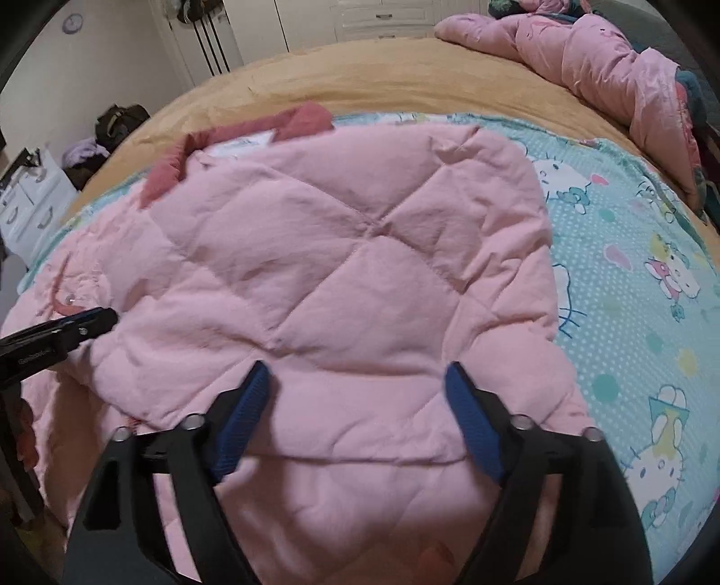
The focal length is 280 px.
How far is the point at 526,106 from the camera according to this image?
32.1 cm

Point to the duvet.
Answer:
[599, 59]

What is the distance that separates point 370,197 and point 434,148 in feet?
0.157

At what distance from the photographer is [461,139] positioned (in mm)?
132

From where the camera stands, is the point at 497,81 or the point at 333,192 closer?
the point at 333,192

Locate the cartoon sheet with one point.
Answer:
(630,288)

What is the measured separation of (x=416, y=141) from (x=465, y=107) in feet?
0.923

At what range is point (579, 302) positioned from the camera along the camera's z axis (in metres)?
0.143

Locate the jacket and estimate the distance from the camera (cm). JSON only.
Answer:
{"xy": [351, 252], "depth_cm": 12.3}

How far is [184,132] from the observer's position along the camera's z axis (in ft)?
1.426

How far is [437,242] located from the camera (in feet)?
0.400

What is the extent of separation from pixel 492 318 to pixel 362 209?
7.8 centimetres

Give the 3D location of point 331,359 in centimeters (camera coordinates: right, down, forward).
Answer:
(-1.1, 2.7, 11.3)

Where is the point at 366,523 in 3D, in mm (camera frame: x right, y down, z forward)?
(4, 89, 81)

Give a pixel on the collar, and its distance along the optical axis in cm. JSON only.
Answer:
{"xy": [297, 122], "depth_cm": 22.7}

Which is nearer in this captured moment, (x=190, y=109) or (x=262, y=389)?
(x=262, y=389)

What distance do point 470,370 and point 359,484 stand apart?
6.5cm

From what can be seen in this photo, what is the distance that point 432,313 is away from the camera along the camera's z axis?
11.7cm

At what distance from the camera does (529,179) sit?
12.9 cm

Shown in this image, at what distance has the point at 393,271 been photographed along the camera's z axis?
0.392 feet

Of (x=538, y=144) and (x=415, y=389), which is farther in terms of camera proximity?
(x=538, y=144)
